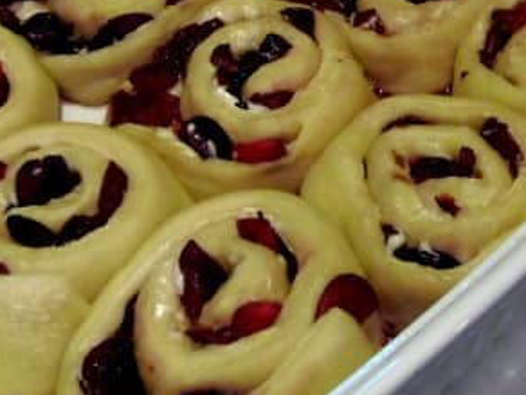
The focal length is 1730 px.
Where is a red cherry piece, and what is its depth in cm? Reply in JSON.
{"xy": [348, 296], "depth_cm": 41.5}
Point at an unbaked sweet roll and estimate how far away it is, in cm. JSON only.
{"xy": [22, 253], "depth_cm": 42.8}
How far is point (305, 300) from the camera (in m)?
0.41
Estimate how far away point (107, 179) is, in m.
0.45
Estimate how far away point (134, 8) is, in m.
0.50
